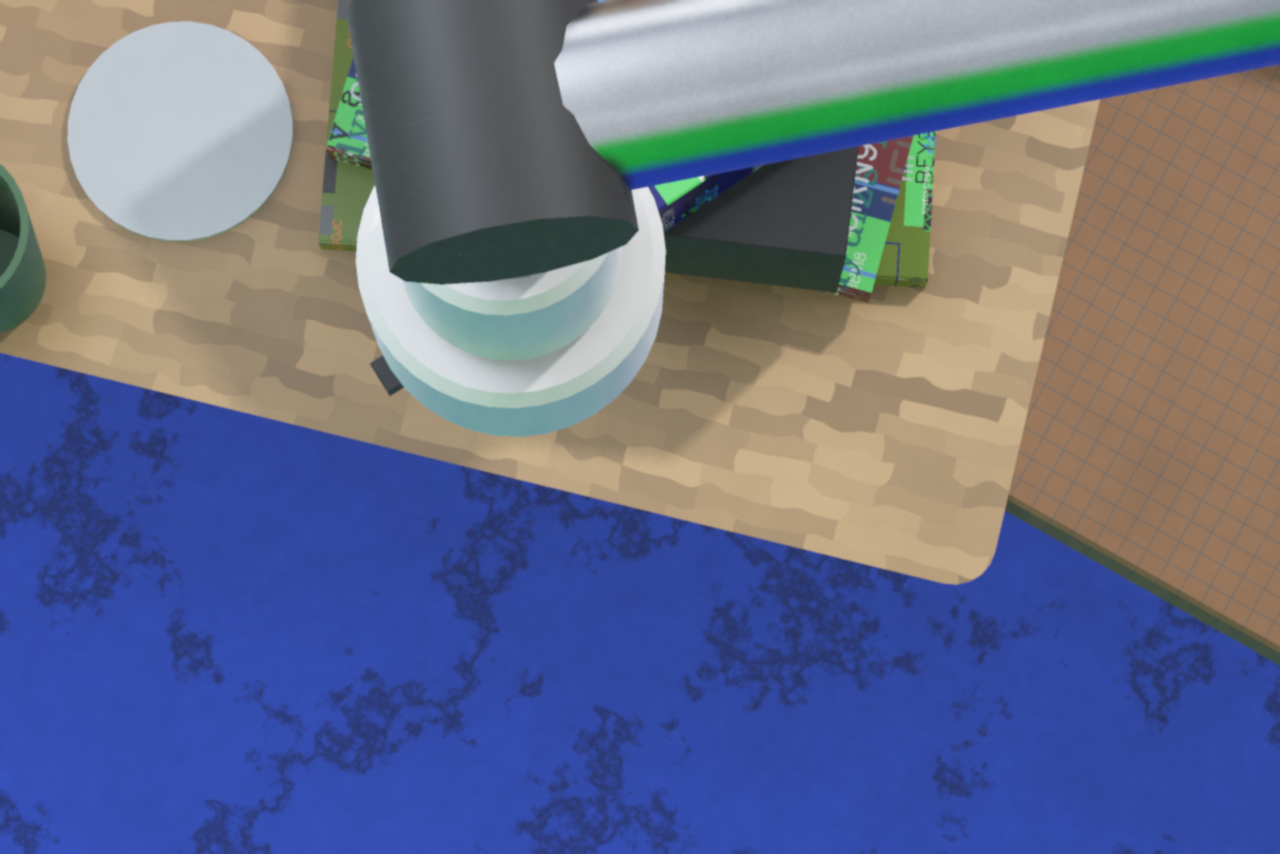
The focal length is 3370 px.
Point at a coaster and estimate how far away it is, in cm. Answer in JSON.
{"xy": [180, 131], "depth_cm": 136.6}
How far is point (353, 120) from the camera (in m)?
1.339
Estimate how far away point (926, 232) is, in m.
1.348
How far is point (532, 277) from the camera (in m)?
0.811
